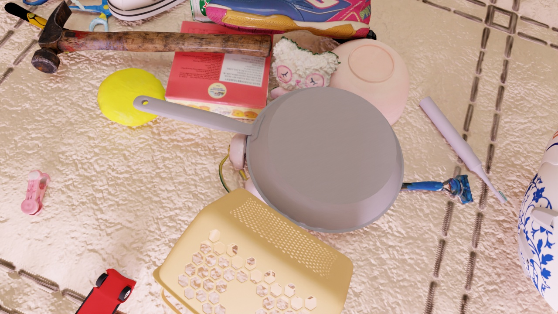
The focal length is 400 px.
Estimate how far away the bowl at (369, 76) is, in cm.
59.4
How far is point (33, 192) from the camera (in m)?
0.489
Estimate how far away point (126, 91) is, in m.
0.546
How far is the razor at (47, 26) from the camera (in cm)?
62.0
